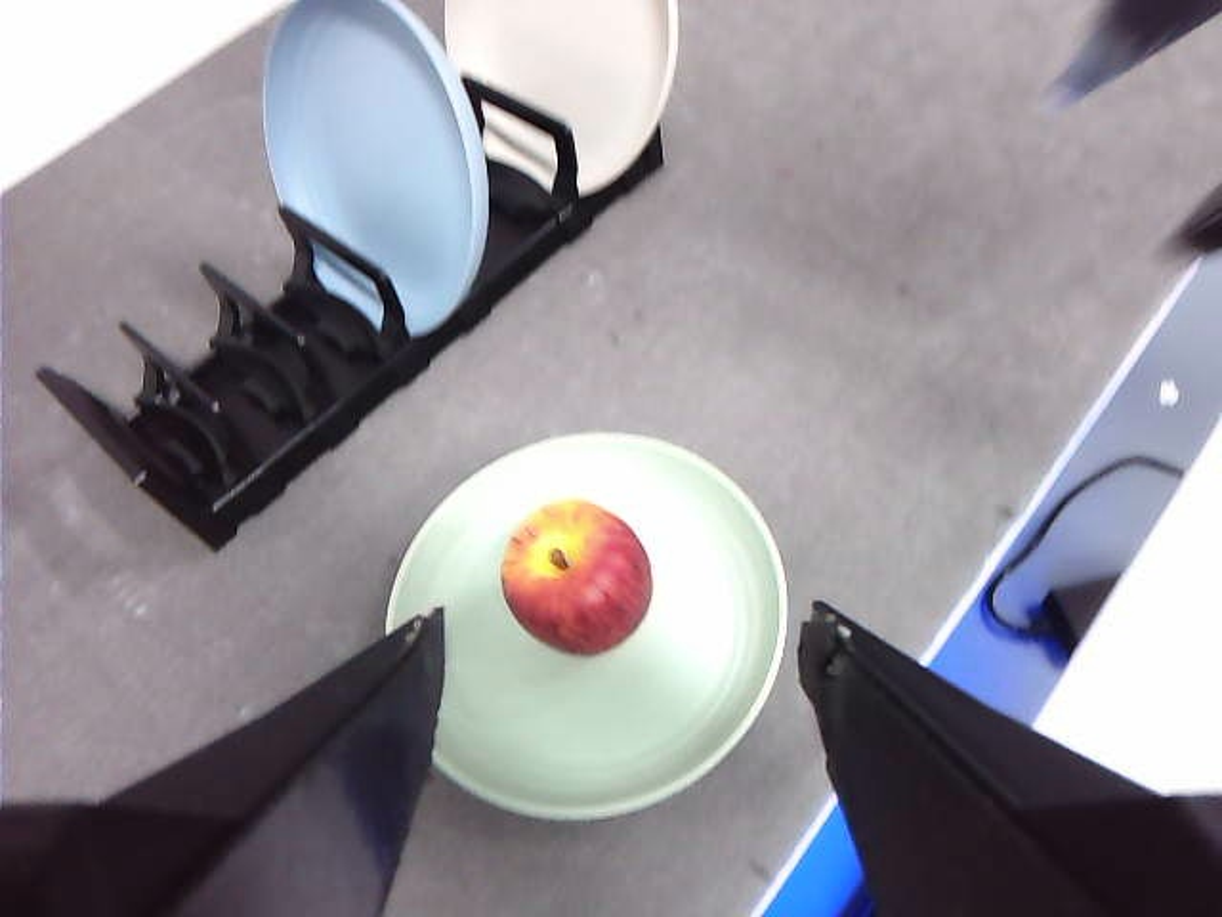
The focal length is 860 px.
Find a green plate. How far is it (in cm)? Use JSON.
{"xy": [548, 734], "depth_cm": 42.5}
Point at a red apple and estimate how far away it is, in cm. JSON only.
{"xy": [575, 568], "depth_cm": 42.1}
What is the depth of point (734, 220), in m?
0.604
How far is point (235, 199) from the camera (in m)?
0.684
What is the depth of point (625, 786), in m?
0.402
